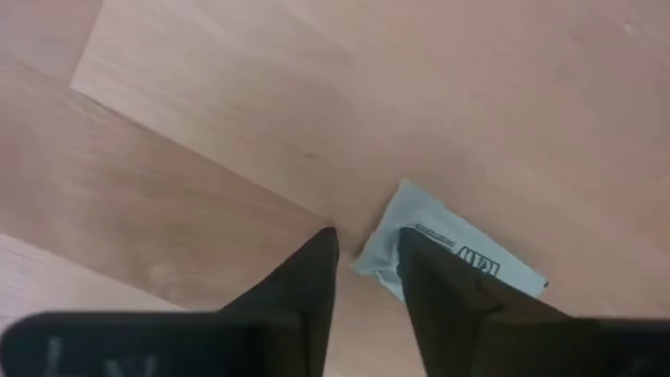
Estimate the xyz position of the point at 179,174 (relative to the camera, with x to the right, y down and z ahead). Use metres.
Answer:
(-0.045, -0.004, 0.099)

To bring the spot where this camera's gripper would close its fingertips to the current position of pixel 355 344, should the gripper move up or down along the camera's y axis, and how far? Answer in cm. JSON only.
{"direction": "down", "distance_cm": 3.5}

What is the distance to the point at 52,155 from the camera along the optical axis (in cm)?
9.4

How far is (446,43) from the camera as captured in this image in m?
0.10

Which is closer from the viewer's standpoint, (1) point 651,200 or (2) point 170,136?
(2) point 170,136

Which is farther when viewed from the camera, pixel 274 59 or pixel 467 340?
pixel 274 59

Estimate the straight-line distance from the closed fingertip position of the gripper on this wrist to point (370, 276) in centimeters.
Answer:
1.1

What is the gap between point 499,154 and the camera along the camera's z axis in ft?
0.35

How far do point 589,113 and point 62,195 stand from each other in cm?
16.2

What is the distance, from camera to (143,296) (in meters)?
0.11

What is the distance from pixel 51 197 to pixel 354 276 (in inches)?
3.64

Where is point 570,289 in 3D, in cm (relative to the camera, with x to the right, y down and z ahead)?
(8.4, 3.7, 12.2)

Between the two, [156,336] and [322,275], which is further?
[322,275]

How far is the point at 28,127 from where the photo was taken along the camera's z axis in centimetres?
9.2

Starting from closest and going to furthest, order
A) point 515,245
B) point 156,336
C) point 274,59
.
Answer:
point 156,336 < point 274,59 < point 515,245

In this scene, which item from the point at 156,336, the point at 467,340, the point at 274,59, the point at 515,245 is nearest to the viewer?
the point at 156,336

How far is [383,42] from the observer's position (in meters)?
0.10

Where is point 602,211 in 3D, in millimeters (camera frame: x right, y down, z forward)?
(92, 8, 116)

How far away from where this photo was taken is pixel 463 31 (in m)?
0.10

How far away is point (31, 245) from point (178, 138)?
0.177 feet

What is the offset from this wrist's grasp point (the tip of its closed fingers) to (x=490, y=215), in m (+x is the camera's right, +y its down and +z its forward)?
(0.040, -0.010, 0.003)

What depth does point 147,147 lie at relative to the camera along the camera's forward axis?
9.6cm

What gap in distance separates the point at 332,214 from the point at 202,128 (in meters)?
0.05

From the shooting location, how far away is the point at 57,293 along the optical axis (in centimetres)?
10.3

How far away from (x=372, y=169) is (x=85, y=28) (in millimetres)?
86

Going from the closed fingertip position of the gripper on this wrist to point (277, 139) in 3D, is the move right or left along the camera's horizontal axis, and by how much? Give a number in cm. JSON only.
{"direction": "left", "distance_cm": 2.7}
